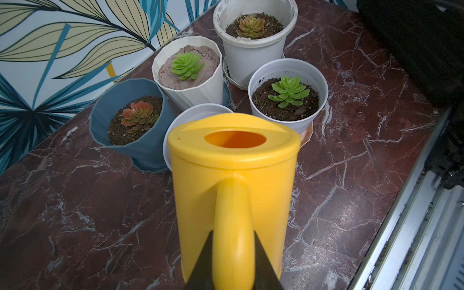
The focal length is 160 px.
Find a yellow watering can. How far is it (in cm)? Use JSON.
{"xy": [234, 153], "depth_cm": 8.2}
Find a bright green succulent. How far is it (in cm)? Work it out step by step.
Pixel: (186, 67)
Edges: (179, 79), (193, 54)
Size in the image = sqrt((193 - 179)**2 + (79 - 54)**2) = 29 px
Real size ~ 5.3 cm
Depth = focal length * real size / size in the image = 160 * 5.3 / 29 = 29.2 cm
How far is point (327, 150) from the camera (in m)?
0.35
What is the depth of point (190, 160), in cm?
8.7
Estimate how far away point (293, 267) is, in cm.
28.2
